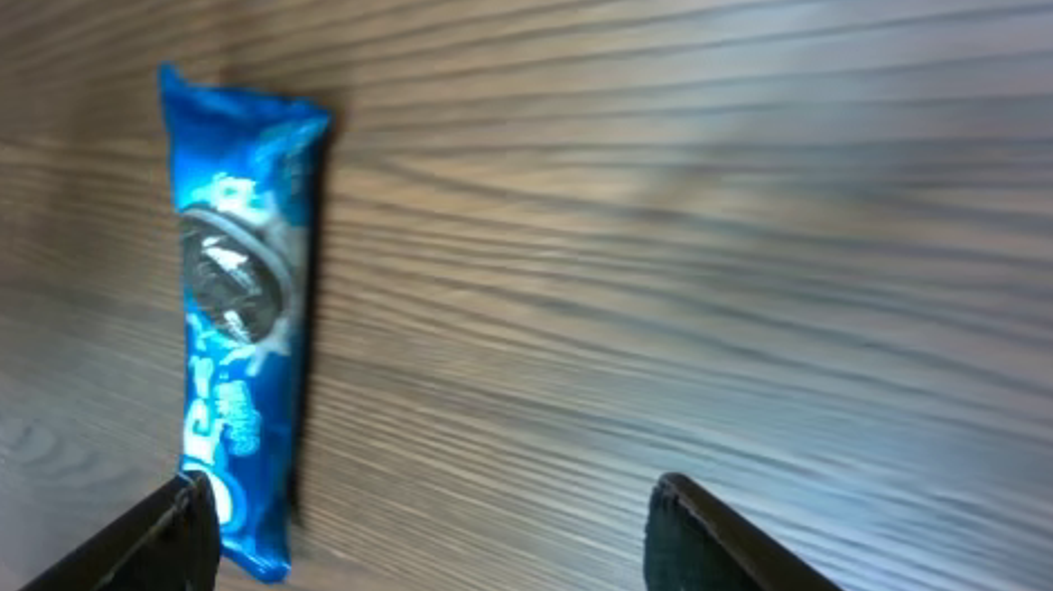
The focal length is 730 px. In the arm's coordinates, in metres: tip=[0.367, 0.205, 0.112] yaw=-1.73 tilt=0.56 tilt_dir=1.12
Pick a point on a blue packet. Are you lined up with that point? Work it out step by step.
Blue packet: at (243, 133)
Spot straight below the gripper: (661, 272)
Error right in the image ≈ -0.125 m
Error up in the image ≈ 0.032 m
Image right, in the arm's axes = (cos(yaw), sin(yaw)) = (cos(-1.73), sin(-1.73)) = (-0.159, -0.987)
Image up, in the arm's axes = (-sin(yaw), cos(yaw)) = (0.987, -0.159)
Move = error right × image right + error up × image up = -0.125 × (-0.159, -0.987) + 0.032 × (0.987, -0.159) = (0.051, 0.118) m
Target = tip + move = (0.367, 0.205) + (0.051, 0.118) = (0.418, 0.323) m
Length of the move = √(0.051² + 0.118²) = 0.129 m
Lined up (within 0.02 m)? 0.129 ≥ 0.02, so no
